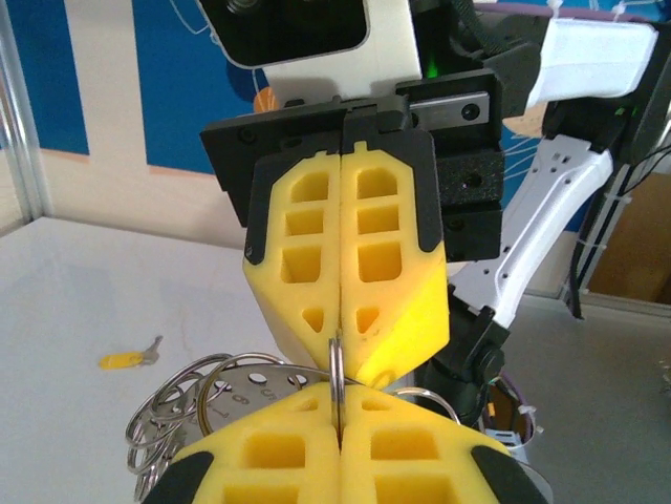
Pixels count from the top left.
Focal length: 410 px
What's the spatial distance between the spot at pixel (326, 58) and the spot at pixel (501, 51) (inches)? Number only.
5.2

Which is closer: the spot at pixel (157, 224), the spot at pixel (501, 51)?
spot at pixel (501, 51)

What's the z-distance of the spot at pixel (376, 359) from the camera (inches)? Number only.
3.5

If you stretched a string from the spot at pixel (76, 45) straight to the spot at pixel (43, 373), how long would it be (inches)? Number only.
20.8

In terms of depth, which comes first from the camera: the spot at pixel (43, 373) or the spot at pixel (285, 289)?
spot at pixel (285, 289)

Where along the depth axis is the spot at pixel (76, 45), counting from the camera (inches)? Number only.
26.4

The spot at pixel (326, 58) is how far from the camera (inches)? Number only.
5.3

